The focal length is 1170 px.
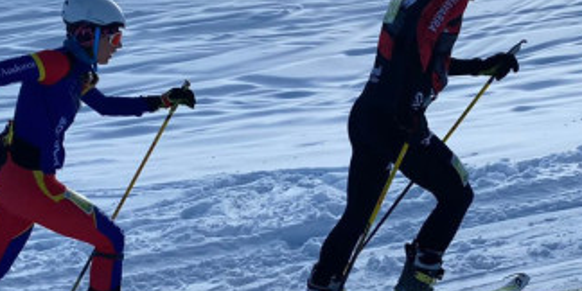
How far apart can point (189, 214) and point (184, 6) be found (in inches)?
359

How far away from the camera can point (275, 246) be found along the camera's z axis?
21.1 feet

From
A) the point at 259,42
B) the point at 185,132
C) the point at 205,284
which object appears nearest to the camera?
the point at 205,284

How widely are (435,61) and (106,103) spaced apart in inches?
57.8

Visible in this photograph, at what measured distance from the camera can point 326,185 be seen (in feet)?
24.1

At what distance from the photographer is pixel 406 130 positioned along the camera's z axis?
15.9 feet

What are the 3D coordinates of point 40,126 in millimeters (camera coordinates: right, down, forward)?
(-1004, -76, 4719)

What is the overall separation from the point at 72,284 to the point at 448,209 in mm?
2139

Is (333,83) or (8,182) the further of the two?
(333,83)

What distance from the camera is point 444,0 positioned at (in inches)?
182

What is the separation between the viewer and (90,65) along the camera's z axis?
15.7 ft

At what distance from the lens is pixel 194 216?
23.0ft

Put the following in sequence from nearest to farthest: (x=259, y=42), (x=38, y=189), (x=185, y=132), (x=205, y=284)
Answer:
(x=38, y=189)
(x=205, y=284)
(x=185, y=132)
(x=259, y=42)

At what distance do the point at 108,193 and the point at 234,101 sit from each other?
336cm

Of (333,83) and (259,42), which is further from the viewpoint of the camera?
(259,42)

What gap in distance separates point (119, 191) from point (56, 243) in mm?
1184

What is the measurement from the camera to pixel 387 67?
4803 mm

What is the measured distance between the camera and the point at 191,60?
12.9 m

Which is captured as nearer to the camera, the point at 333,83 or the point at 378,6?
the point at 333,83

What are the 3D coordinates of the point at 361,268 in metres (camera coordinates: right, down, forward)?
(0.37, 0.64, 6.10)

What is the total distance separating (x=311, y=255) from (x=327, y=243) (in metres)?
1.22

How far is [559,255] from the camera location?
19.8ft

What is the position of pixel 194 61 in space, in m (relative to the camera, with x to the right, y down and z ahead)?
(-1.05, -0.91, 12.85)
